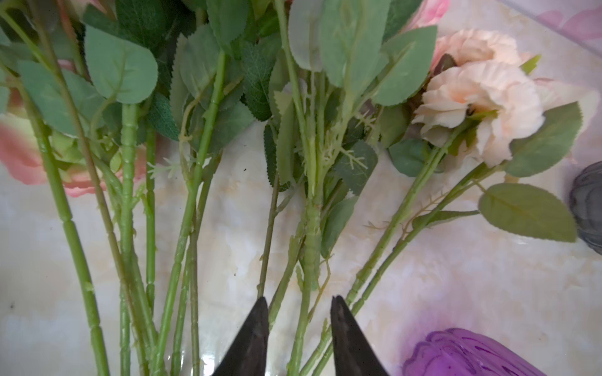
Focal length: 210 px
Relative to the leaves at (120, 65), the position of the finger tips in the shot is lower.
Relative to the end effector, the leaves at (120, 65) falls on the left.
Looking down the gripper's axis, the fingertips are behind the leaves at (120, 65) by 2.7 in.
